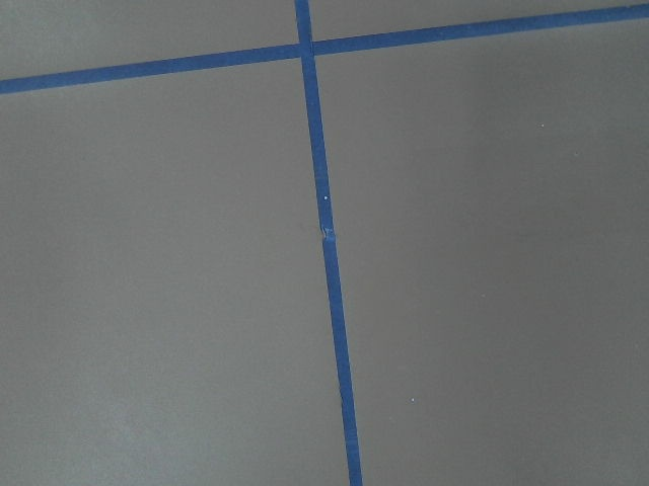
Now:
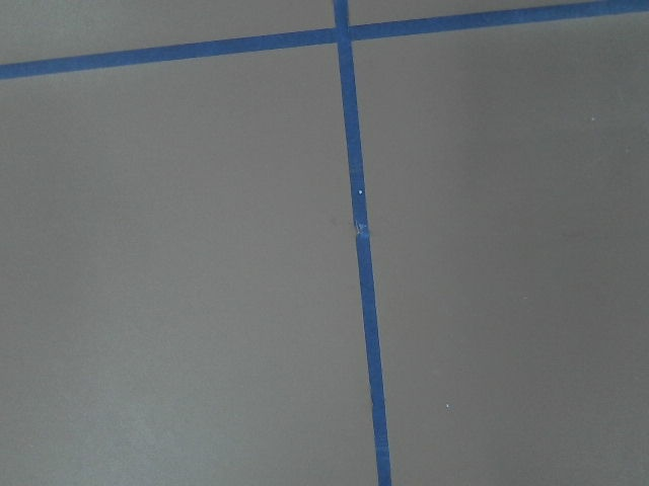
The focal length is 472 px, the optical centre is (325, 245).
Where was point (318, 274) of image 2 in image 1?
[288, 277]
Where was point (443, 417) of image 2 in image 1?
[410, 411]
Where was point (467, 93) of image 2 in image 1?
[424, 103]
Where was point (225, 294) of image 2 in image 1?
[199, 296]
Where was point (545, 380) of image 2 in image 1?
[505, 373]
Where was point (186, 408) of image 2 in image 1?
[163, 407]
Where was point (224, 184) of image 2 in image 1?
[197, 192]
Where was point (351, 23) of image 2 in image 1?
[314, 39]
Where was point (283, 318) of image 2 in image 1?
[255, 319]
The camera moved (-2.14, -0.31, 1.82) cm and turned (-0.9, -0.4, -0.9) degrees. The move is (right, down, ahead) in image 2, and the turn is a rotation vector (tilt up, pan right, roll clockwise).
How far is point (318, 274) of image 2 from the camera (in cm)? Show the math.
Match in image 1: (288, 277)
Lens distortion: small
With the camera's turn undone = (288, 277) rotated by (0.9, 0.4, 0.9) degrees = (291, 269)
Shift in x = 291 - 318 = -27 px
Pixels from centre = 291 - 325 = -34 px
Depth = (focal length · move right - pixels from centre · move ahead) / shift = (472 · (-2.14) - (-34) · 1.82) / (-27) = (-1010.08 - (-61.88)) / (-27) = -948.2 / (-27) = 35.1 cm
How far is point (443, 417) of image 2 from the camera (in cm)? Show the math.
Match in image 1: (410, 411)
Lens distortion: small
With the camera's turn undone = (410, 411) rotated by (0.9, 0.4, 0.9) degrees = (410, 404)
Shift in x = 410 - 443 = -33 px
Pixels from centre = 410 - 325 = 85 px
Depth = (focal length · move right - pixels from centre · move ahead) / shift = (472 · (-2.14) - 85 · 1.82) / (-33) = (-1010.08 - 154.7) / (-33) = -1164.78 / (-33) = 35.3 cm
